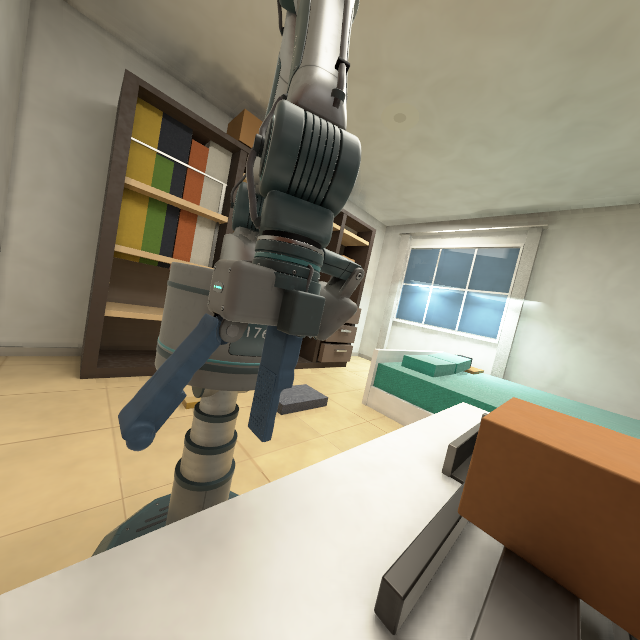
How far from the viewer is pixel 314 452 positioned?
1.659 metres

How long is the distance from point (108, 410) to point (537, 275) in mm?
4954

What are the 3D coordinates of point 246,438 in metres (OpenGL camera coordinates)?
(-0.489, -0.789, -1.654)

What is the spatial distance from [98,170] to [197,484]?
9.637ft

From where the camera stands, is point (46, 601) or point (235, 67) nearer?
point (46, 601)

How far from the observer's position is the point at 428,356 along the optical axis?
3.082 metres

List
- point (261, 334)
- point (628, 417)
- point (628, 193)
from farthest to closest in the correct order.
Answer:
point (628, 193), point (628, 417), point (261, 334)

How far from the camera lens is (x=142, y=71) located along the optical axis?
232.7 centimetres

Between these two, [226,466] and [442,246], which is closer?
[226,466]

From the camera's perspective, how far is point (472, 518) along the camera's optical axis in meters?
0.188

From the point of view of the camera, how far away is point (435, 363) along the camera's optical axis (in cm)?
261.5

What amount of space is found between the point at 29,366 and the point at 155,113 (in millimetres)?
2320

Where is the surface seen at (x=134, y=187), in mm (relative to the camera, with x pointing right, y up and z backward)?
(-1495, 1068, -2003)

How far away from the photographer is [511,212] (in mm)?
3694

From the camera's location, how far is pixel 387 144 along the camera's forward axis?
280.0cm

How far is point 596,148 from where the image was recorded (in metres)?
2.270

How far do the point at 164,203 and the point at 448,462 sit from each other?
9.145 ft

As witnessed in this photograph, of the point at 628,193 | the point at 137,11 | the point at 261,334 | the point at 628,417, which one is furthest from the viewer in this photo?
the point at 628,193

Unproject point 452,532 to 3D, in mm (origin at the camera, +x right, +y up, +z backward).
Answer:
(121, -194, -226)

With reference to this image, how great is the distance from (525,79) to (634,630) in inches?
113.17

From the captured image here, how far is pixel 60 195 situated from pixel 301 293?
10.245 feet

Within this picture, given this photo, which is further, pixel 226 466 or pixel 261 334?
pixel 226 466

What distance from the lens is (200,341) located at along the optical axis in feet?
0.597
